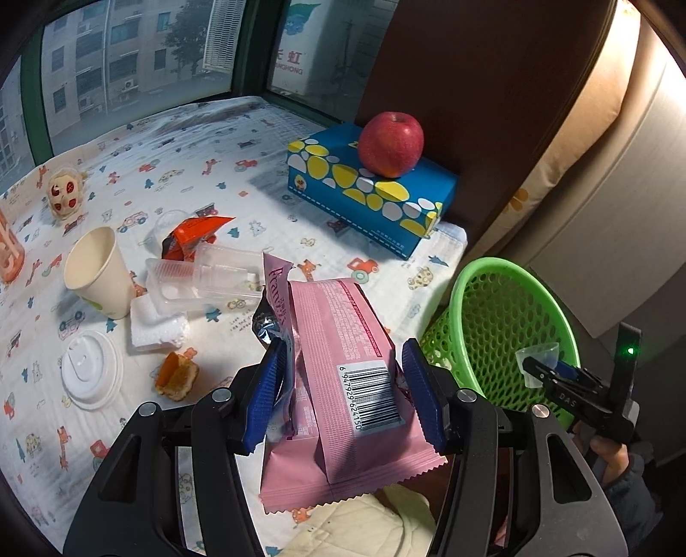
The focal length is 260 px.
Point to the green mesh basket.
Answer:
[502, 274]

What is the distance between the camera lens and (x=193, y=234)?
213 millimetres

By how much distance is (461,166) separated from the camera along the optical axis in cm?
37.4

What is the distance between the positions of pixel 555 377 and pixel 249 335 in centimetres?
33.0

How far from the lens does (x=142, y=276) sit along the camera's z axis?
251mm

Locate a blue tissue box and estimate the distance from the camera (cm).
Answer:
(369,193), 31.3 cm

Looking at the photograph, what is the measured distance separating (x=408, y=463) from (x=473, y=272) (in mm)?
274

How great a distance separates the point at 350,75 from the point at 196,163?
82.7 cm

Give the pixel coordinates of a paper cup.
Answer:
(97,274)

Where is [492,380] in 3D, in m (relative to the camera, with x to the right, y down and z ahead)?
(0.289, 0.203, 0.433)

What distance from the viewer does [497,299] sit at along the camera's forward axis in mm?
390

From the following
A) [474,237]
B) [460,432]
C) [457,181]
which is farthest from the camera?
[474,237]

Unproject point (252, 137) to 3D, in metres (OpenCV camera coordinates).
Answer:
(-0.197, -0.297, 0.482)

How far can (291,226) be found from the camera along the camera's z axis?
354 mm

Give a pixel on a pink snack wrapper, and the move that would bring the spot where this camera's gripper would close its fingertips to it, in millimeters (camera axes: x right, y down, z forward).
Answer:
(343, 364), offset (0, 4, -19)

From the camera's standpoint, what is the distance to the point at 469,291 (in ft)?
1.200

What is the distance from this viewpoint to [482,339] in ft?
1.482

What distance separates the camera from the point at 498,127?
11.75 inches

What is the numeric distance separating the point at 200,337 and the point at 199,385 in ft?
0.167

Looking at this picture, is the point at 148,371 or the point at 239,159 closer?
the point at 148,371

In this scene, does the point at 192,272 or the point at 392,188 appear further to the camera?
the point at 392,188

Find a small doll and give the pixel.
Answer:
(64,197)

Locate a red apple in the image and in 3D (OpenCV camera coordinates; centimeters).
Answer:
(391, 143), at (5.4, -15.4, 27.6)
